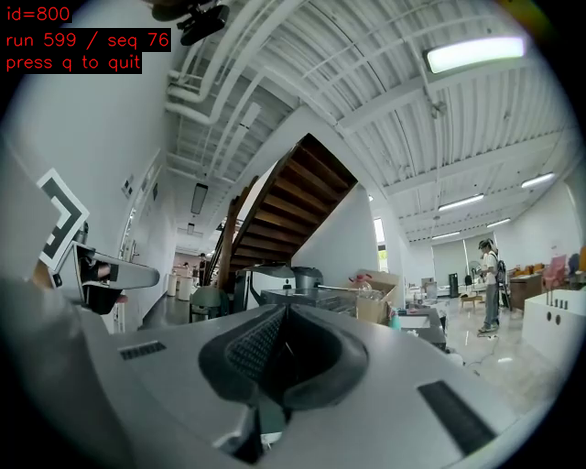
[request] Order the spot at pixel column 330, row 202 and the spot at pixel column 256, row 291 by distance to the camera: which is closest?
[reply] the spot at pixel column 256, row 291
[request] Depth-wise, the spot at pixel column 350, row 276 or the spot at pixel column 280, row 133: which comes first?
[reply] the spot at pixel column 280, row 133
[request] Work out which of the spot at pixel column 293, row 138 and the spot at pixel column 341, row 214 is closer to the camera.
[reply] the spot at pixel column 293, row 138
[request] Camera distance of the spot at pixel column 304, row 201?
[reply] 6.7 ft
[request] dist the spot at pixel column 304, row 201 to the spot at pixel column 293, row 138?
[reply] 3.1 ft
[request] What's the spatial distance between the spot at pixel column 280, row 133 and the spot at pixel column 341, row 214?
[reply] 5.2 ft
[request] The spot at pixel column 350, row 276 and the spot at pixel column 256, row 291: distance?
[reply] 4.6 ft
